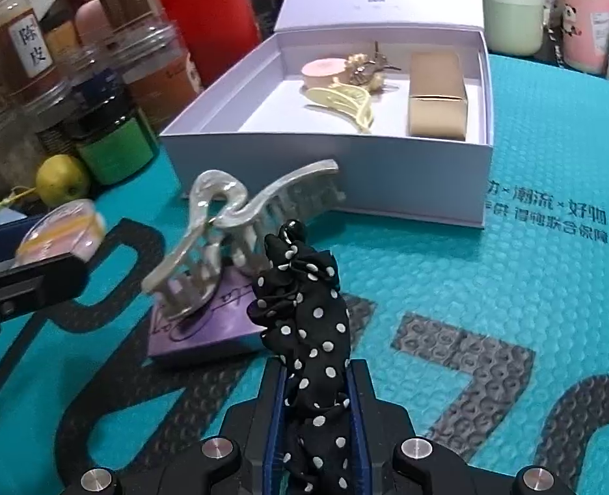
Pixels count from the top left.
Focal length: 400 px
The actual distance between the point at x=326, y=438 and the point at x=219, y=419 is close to 0.10 m.
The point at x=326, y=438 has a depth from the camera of 0.10 m.
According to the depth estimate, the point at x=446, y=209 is 0.23 m from the camera.
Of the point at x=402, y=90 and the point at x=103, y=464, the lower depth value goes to the point at x=103, y=464.
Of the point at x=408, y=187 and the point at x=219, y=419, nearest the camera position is the point at x=219, y=419.
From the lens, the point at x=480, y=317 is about 0.19 m away.
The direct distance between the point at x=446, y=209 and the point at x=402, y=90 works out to 0.19 m.
